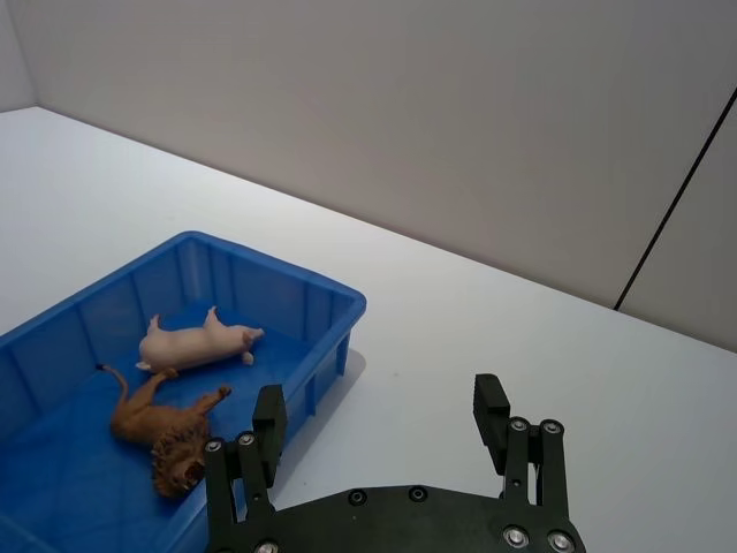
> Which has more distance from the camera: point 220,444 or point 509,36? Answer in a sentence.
Point 509,36 is the farther one.
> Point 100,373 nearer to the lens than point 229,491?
No.
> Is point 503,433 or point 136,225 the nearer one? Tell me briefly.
Should be point 503,433.
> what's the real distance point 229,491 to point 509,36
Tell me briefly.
445 mm
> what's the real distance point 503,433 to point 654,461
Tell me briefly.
roughly 272 mm
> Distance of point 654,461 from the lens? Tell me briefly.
340 mm from the camera.
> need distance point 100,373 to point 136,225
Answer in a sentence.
My estimate is 238 mm.
